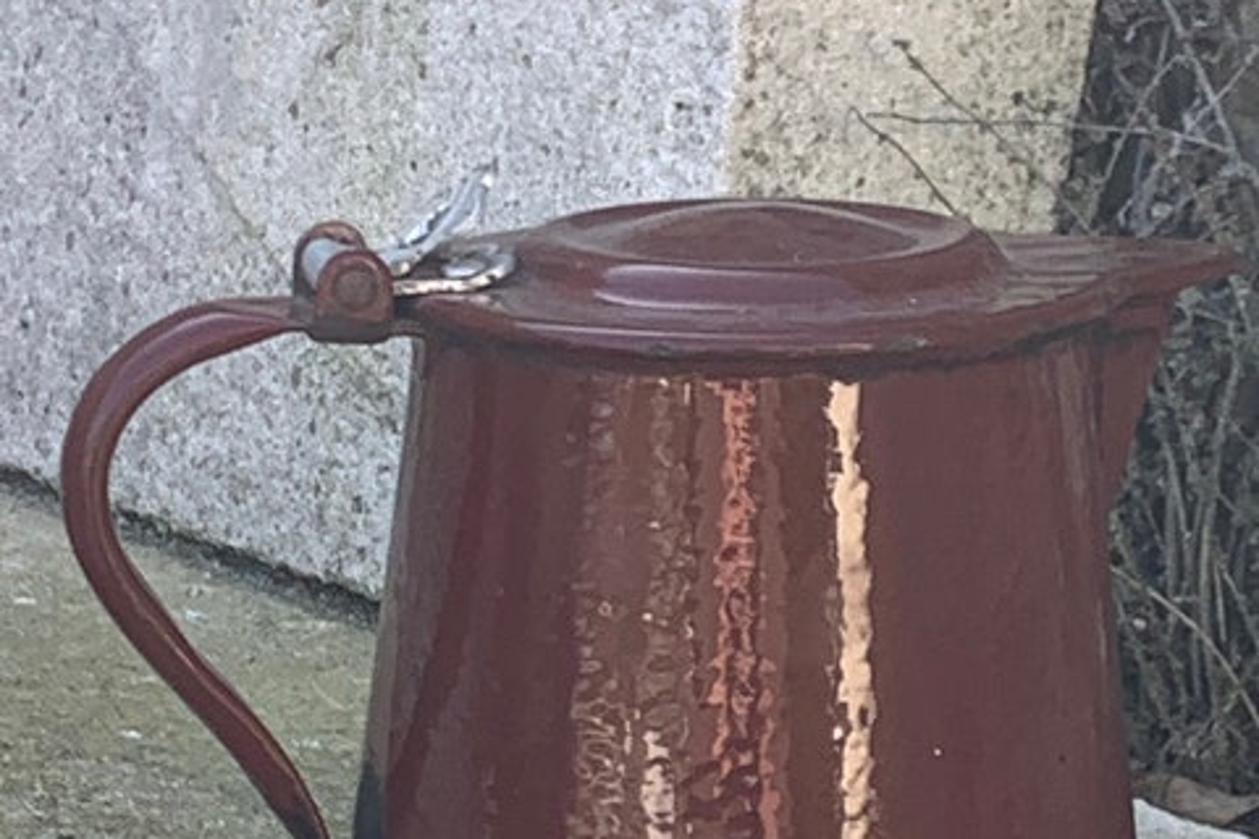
Where along the depth axis is the pot lid located at <785, 279>, counting from the camera? Tell me briefly. I'd estimate 72.7 cm.
Estimate how far from the lens the pouring spout located at <1142, 336> is. Tell me briefly. About 79.6 cm from the camera.
